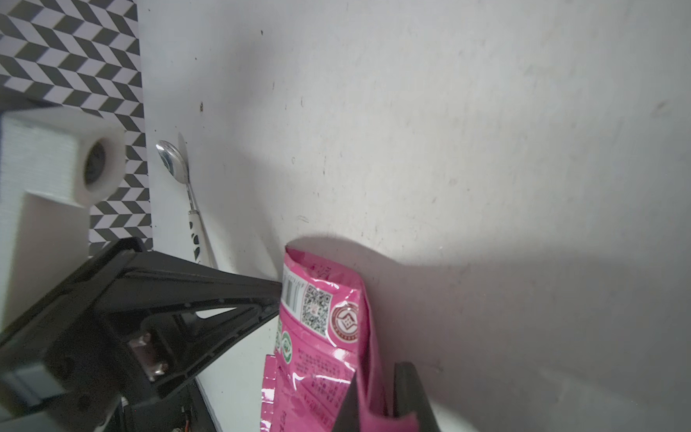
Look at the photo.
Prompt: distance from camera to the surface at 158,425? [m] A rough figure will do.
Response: The surface at 158,425 sits about 0.34 m away.

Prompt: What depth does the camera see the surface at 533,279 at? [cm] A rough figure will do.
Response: It's about 7 cm away.

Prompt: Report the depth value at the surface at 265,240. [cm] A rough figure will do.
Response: Looks like 17 cm.

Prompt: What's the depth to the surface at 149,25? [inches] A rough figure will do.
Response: The camera is 16 in from the surface at 149,25.

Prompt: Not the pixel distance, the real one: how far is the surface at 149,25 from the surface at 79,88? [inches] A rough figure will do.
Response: Estimated: 7 in.

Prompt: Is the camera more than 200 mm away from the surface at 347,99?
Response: No.

